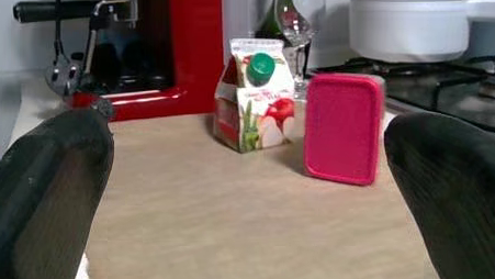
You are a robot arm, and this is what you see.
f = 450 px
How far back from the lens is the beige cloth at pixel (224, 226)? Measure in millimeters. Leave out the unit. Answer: 328
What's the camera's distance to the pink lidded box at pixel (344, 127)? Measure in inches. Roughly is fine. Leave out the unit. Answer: 15
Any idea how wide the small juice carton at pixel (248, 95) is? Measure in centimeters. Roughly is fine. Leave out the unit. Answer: 9
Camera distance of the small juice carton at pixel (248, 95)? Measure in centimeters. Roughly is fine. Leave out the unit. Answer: 47
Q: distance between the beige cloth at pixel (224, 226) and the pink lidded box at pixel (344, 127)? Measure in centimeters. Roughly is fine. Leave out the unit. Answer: 14
